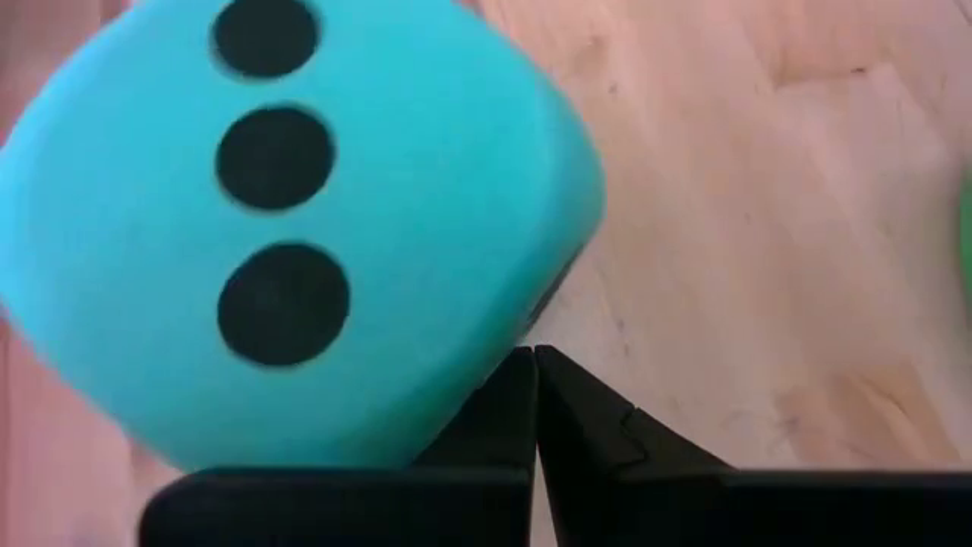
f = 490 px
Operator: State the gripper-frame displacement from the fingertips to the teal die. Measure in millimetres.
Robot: 36 to the left; 43 up; 29 back
